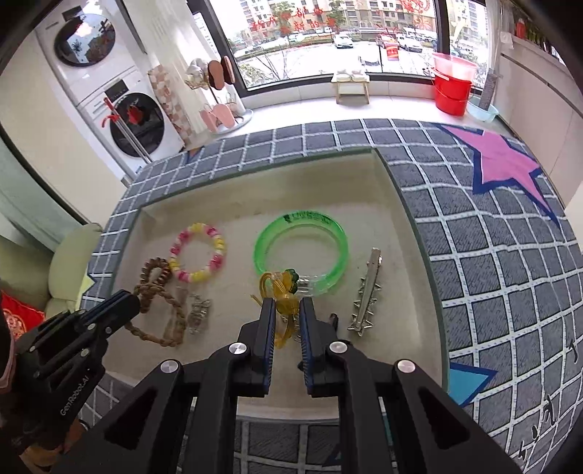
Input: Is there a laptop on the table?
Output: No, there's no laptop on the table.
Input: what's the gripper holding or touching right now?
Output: a gold-coloured beaded trinket
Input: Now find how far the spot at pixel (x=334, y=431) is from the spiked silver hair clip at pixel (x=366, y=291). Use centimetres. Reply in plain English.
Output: The distance is about 10.3 cm.
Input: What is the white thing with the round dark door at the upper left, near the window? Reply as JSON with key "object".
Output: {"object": "washing machine"}
